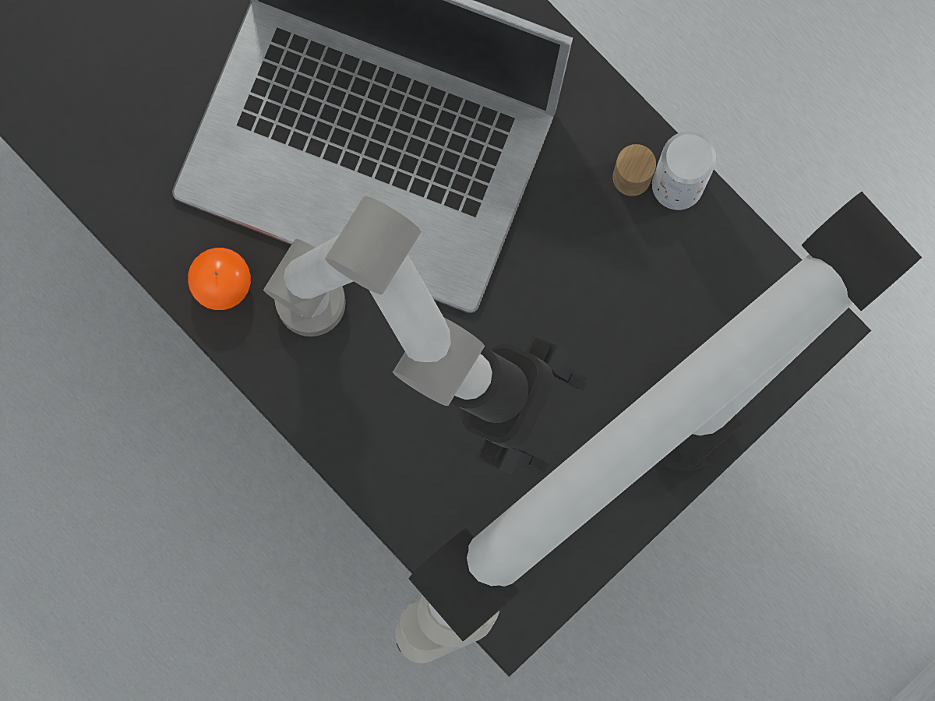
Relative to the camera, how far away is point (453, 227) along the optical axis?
2.561 m

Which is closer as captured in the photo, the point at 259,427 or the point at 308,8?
the point at 308,8

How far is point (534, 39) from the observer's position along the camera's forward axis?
2399 mm

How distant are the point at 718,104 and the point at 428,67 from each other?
741 mm

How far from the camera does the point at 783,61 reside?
127.33 inches

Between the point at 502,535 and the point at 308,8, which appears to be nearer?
the point at 502,535

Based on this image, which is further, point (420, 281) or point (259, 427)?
point (259, 427)

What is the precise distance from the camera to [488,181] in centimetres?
256.7

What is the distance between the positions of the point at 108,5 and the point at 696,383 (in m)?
0.892

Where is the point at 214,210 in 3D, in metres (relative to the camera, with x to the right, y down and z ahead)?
(-0.258, -0.143, 2.562)

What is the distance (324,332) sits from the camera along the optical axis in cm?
254.9

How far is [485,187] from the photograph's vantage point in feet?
8.418

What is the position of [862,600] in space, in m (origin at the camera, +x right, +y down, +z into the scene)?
(0.493, 0.312, 3.136)

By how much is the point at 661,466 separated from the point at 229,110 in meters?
0.571

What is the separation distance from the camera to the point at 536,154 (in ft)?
8.438

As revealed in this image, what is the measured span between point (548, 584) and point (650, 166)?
1.416 feet

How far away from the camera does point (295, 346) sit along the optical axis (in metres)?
2.554
